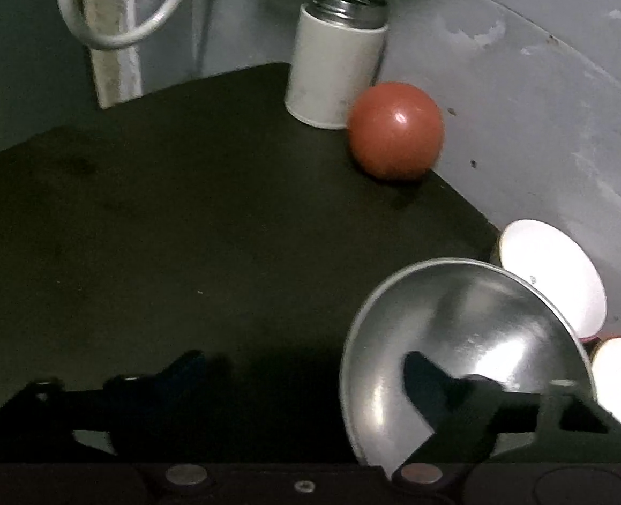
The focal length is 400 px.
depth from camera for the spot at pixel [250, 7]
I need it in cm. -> About 40.0 centimeters
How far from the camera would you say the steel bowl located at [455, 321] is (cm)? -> About 18.7 centimeters
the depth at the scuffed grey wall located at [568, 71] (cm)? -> About 18.6 centimeters
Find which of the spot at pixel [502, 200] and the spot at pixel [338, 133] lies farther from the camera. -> The spot at pixel [338, 133]
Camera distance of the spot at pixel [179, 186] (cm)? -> About 25.2 centimeters
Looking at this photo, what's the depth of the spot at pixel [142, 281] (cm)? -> About 20.6 centimeters
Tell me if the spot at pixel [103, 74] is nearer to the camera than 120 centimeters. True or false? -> True
